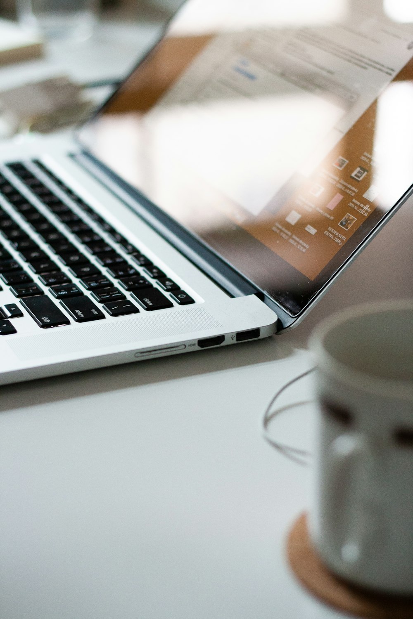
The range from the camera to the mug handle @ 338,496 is 52.5 cm.
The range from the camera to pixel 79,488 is 62.5 cm.
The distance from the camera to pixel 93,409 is 68.6 cm.
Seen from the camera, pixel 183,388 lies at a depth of 70.9 cm.
